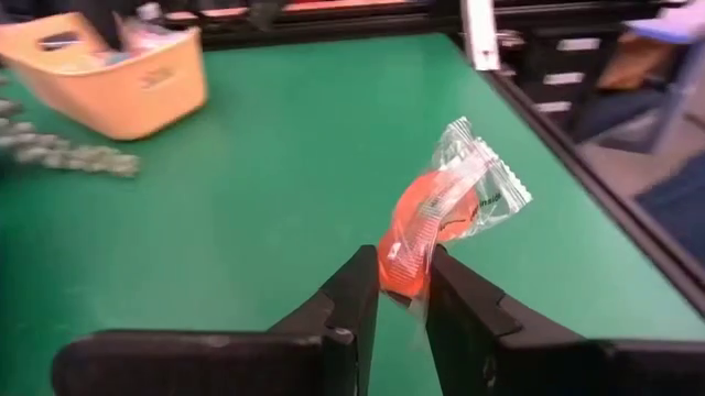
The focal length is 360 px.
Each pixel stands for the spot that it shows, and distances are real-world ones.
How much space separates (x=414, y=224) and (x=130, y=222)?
18.2cm

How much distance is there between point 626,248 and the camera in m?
0.18

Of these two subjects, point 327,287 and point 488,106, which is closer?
point 327,287

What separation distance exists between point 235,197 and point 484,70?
265mm

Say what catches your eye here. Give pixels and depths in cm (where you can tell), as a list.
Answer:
- clear wrapper (442, 209)
- yellow basket (121, 72): 23.2 cm

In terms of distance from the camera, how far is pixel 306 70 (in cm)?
35.4

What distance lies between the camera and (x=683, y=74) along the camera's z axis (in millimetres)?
747

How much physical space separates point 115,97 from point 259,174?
112 mm

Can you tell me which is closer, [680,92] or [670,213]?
[670,213]

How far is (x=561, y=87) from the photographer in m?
0.48

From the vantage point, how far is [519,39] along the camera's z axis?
1.462 ft

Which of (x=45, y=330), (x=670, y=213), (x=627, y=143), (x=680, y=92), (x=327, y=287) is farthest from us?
(x=627, y=143)

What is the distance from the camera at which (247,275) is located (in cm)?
17.8

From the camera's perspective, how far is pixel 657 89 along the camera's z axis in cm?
83.5

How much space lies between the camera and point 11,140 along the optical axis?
0.757ft

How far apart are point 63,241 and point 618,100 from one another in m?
1.03

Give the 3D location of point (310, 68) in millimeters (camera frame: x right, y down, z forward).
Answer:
(-46, -134, 359)

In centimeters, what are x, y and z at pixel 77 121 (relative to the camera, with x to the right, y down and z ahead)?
(-22.1, -6.4, 28.0)
